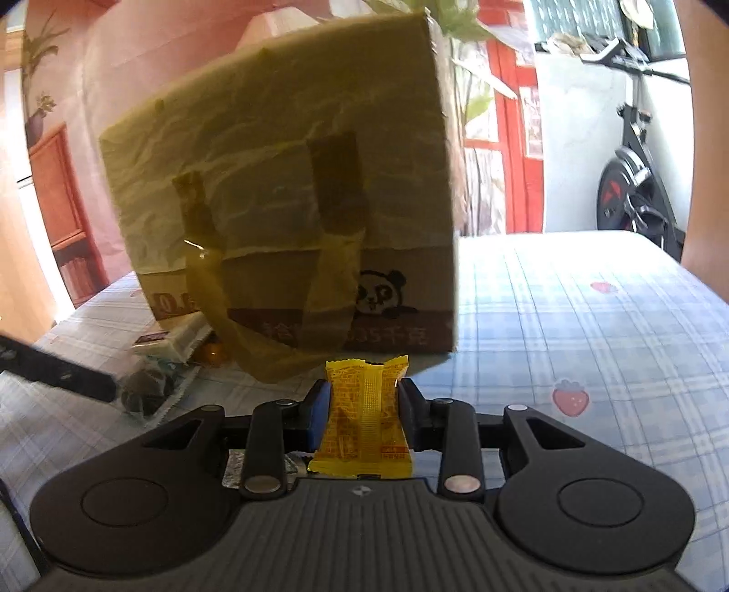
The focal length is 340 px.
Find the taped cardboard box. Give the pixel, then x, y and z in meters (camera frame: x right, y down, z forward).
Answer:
(283, 191), at (-0.047, -0.067, 0.197)

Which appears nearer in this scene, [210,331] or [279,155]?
[279,155]

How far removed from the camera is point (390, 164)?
0.176m

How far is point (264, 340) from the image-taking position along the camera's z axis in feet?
0.703

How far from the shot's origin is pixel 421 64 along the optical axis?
0.145m

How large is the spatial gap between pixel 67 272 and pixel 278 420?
3.195 ft

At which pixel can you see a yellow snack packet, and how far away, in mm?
(363, 424), 123 mm

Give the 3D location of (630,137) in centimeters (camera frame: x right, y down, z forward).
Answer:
(97.2, -59.3, 82.8)

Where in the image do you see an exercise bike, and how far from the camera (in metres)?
(638, 182), 0.816 metres

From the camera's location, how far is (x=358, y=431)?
123mm

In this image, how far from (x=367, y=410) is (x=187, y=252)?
187 millimetres

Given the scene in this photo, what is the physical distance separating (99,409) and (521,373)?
13.30 inches

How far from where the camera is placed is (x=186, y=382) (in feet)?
0.764

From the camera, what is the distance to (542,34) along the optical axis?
1030mm

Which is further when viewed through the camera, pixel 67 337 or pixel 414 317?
pixel 67 337

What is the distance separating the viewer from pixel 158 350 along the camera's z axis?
0.793 ft

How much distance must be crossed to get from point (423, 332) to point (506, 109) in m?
0.555

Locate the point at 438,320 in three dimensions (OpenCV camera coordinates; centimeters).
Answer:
(5.1, 1.2, 22.0)

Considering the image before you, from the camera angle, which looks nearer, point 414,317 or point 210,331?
point 414,317

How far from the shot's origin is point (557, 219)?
4.589 ft
